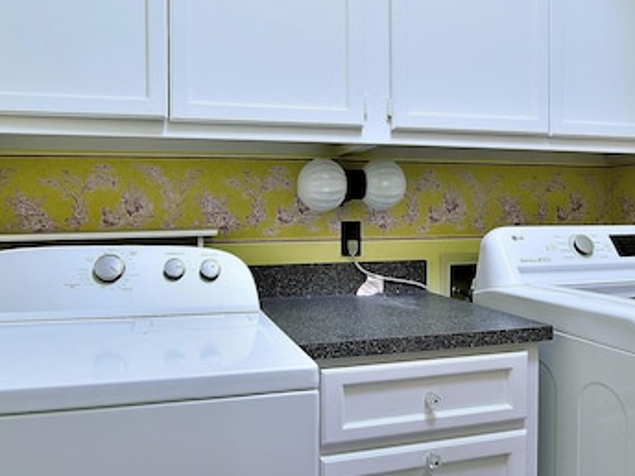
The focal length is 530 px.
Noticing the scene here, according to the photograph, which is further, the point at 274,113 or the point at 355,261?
the point at 355,261

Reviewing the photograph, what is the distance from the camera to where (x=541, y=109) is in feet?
4.77

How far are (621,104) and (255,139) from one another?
108cm

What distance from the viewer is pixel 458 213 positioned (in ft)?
5.73

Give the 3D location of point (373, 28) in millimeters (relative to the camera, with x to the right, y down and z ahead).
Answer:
(140, -523, 1304)

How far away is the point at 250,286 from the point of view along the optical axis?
1.28m

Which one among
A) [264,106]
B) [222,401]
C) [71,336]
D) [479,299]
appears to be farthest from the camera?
[479,299]

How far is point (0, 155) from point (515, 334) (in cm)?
135

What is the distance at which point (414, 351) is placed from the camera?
1039 mm

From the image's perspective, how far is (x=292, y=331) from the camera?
111 cm

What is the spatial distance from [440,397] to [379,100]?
72 cm

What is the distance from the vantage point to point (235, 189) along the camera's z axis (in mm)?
1551

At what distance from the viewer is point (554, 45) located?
145 cm

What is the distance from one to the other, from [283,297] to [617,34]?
1.24 m

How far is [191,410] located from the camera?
78 centimetres

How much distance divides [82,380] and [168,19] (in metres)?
0.81

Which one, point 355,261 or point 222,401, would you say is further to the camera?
point 355,261

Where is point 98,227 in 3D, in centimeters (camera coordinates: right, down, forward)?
(-60, -3, 144)

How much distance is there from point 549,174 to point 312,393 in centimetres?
138

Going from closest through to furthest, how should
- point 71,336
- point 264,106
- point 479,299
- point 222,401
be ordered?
point 222,401
point 71,336
point 264,106
point 479,299

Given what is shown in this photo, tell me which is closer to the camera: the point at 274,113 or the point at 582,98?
the point at 274,113

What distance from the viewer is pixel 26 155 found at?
1.41 meters

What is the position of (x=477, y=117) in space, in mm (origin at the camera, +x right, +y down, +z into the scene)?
(424, -322, 1398)
